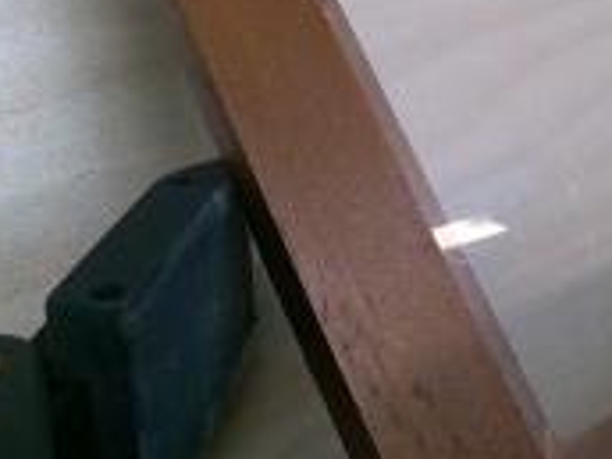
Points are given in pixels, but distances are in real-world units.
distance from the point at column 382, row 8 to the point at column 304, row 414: 7.4 centimeters
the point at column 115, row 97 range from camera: 12.1 centimeters
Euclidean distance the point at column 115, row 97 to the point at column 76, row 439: 6.4 centimeters
